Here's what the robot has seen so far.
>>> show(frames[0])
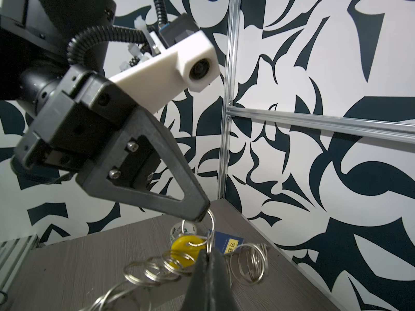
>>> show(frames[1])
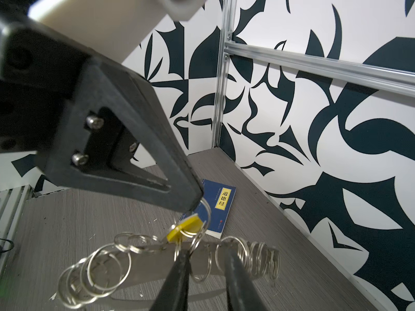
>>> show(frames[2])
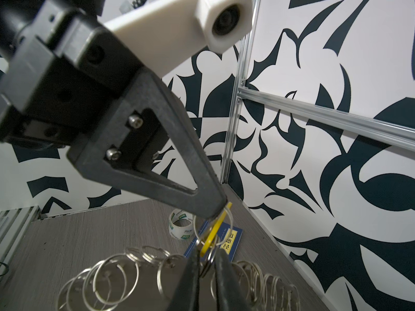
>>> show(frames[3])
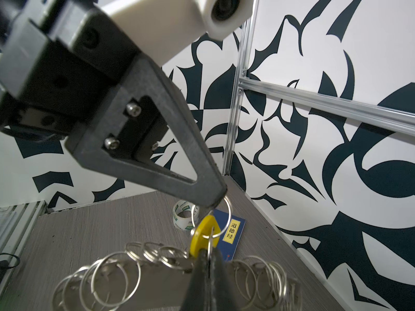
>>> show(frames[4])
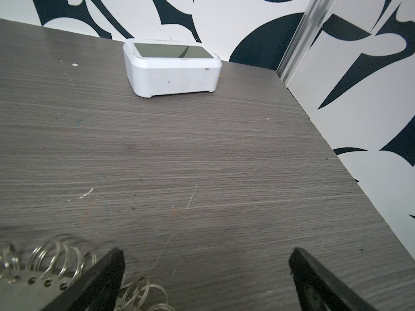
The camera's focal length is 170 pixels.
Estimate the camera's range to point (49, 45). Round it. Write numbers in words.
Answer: Twenty-eight centimetres.
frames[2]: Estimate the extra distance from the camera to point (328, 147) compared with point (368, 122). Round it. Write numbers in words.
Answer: Ten centimetres.
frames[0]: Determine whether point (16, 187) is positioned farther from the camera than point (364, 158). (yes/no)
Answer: Yes.
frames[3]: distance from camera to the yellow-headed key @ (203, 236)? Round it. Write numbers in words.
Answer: Ten centimetres.
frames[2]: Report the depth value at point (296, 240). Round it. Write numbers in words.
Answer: Fifty-four centimetres.
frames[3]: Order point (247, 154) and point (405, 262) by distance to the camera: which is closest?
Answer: Point (405, 262).
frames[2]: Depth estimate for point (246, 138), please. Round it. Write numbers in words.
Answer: Seventy-three centimetres.
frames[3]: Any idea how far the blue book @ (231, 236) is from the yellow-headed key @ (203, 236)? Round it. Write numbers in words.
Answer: Forty-eight centimetres.
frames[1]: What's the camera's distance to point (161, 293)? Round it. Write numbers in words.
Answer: Six centimetres.
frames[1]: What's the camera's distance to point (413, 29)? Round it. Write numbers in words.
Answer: Twenty-nine centimetres.
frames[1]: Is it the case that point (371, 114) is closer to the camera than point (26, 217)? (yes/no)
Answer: Yes.
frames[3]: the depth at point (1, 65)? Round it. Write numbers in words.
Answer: Seven centimetres.
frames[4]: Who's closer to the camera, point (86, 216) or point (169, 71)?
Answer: Point (86, 216).
